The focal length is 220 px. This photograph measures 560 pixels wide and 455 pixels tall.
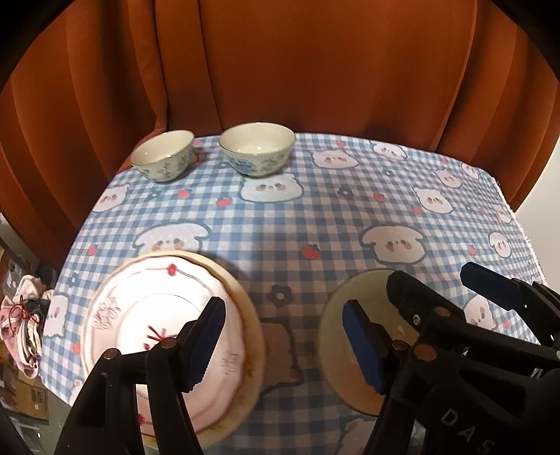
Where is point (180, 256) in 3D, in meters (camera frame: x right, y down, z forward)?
(-0.102, 0.012, 0.199)

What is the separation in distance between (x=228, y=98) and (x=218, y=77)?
5.7cm

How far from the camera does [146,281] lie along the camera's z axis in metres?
0.190

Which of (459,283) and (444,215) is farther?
(444,215)

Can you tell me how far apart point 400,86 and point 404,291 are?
20.23 inches

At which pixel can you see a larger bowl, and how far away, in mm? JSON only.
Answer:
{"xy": [257, 148], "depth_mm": 362}

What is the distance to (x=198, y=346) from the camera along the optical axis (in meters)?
0.080

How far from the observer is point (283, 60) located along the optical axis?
31.5cm

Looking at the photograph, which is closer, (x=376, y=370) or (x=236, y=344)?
(x=376, y=370)

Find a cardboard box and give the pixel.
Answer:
(32, 395)

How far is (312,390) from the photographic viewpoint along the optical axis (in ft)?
0.577

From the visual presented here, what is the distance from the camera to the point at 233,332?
6.36 inches

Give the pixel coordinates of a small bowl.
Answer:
(162, 155)

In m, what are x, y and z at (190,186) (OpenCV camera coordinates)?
(-0.161, -0.102, 0.343)

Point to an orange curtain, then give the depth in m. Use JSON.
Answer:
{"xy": [315, 70], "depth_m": 0.337}

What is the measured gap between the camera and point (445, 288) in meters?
0.242

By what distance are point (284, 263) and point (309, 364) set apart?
4.83 inches

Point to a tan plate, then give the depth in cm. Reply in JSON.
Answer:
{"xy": [250, 325], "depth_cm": 17.2}

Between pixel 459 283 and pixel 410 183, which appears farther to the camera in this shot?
pixel 410 183

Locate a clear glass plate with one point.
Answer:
(339, 315)

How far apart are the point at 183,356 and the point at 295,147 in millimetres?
447

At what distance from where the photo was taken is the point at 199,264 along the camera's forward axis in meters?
0.195

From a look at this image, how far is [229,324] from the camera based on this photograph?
16.6cm
